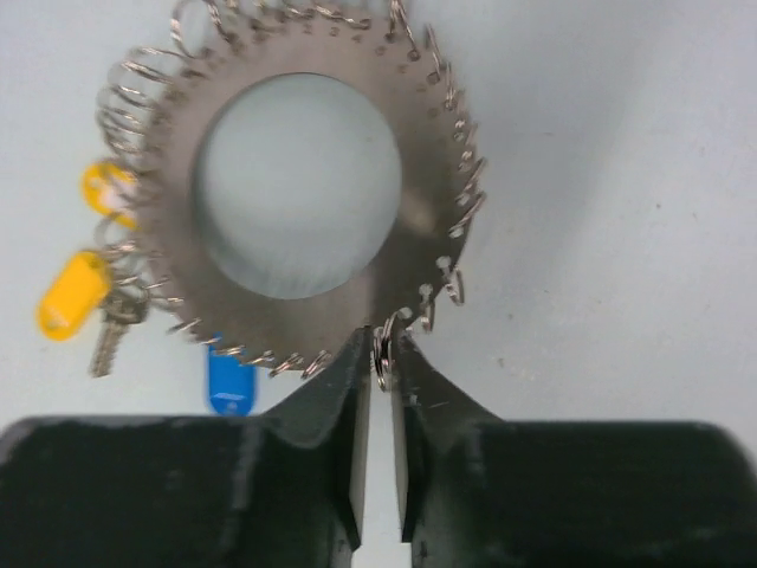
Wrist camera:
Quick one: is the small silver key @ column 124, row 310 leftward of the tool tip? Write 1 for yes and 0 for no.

1

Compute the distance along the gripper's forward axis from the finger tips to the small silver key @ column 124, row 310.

approximately 4.2 cm

